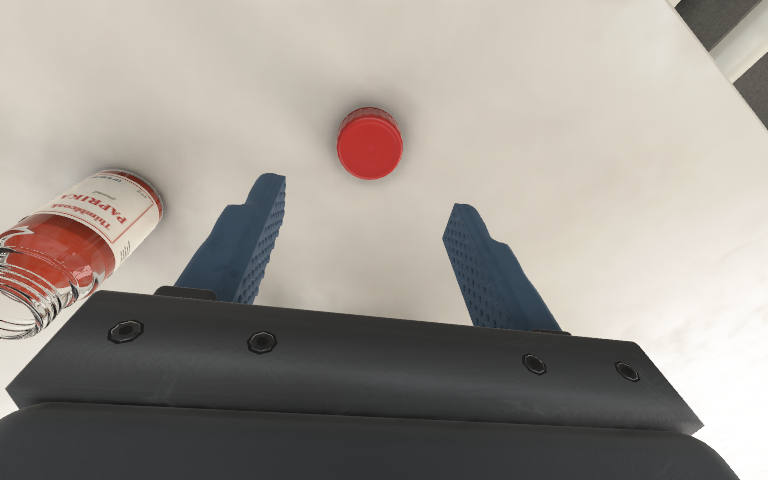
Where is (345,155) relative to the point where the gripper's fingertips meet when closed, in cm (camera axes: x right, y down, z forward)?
(-1.6, -3.5, 4.3)

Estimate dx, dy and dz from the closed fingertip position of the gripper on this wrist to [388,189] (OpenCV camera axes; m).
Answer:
(0.009, -0.020, 0.077)

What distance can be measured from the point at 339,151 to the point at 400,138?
0.035m

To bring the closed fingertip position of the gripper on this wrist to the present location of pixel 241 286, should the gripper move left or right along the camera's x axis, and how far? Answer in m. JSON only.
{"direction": "left", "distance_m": 0.030}

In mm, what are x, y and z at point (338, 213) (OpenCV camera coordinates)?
(-31, -18, 236)

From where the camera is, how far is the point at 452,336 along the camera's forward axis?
0.067 metres

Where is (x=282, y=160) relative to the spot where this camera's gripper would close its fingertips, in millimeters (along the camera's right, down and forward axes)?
(-57, -36, 61)

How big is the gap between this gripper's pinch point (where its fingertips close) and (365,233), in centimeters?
9.5

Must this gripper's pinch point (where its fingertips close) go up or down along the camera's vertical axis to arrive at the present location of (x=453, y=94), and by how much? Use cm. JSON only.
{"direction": "up", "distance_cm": 7.0}

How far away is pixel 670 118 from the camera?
214mm

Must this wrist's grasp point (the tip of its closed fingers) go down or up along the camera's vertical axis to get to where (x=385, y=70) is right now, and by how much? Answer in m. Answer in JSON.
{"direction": "up", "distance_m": 0.080}

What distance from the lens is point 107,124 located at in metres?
0.194

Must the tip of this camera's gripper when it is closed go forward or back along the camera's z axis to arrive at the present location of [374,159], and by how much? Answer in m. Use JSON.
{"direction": "forward", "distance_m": 0.046}

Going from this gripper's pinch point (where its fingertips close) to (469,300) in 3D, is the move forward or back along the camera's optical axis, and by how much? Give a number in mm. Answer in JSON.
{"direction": "back", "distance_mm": 28}

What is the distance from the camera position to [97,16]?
0.166 m

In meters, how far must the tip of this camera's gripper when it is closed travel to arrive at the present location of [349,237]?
0.098

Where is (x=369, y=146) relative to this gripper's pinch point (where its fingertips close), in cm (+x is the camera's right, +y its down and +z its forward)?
(-0.2, -3.9, 4.1)

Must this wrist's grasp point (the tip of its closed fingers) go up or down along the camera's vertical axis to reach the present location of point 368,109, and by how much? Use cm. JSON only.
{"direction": "up", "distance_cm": 6.0}

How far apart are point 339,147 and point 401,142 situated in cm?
3.5

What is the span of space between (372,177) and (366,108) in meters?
0.039
